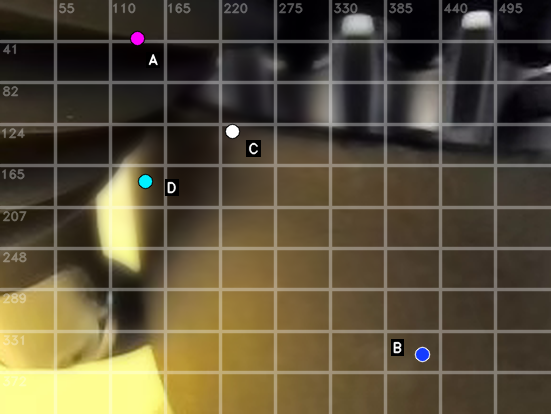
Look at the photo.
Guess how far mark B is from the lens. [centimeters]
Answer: ~6.1 centimetres
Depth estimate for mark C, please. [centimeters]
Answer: ~6.7 centimetres
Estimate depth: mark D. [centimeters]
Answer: ~8.3 centimetres
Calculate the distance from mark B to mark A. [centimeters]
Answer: ~4.7 centimetres
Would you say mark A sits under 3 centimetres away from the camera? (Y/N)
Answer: N
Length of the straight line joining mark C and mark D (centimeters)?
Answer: ~2.1 centimetres
